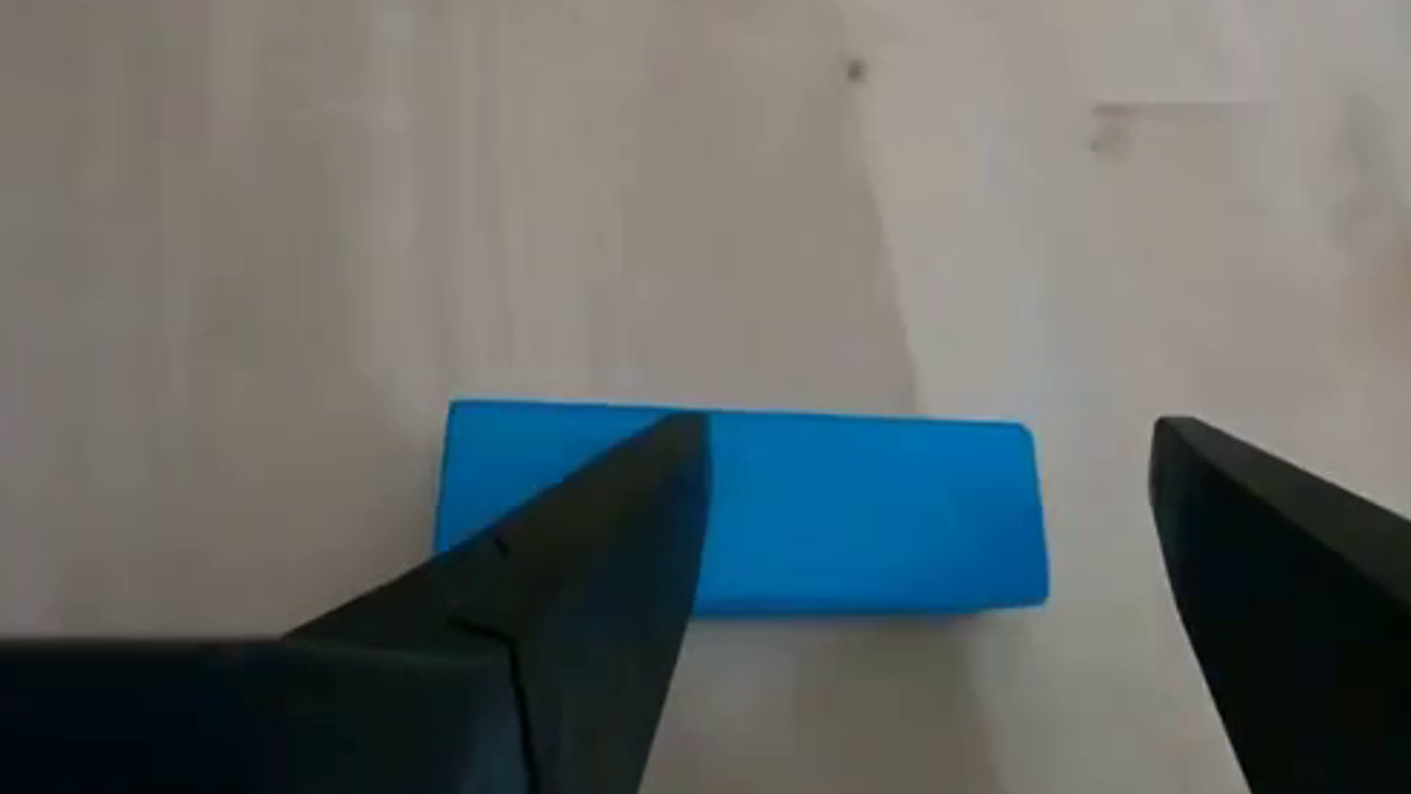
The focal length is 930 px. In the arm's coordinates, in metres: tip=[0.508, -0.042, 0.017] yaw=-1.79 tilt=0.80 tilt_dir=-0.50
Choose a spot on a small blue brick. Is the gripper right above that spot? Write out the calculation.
Small blue brick: pixel (778, 524)
Going straight down, the gripper lands at: (913, 463)
Gap right in the picture ~ -0.017 m
Gap up in the picture ~ -0.008 m
Picture right, in the arm's axes = (cos(yaw), sin(yaw)) = (cos(-1.79), sin(-1.79)) = (-0.217, -0.976)
Picture up, in the arm's axes = (-sin(yaw), cos(yaw)) = (0.976, -0.217)
Move = gap right * picture right + gap up * picture up = -0.017 * (-0.217, -0.976) + (-0.008) * (0.976, -0.217) = (-0.004, 0.018) m
Goal = tip + move = (0.508, -0.042) + (-0.004, 0.018) = (0.504, -0.024) m
Distance to move = sqrt((-0.004)**2 + 0.018**2) = 0.018 m
Lined up (within 0.02 m)? 0.018 < 0.02, so yes
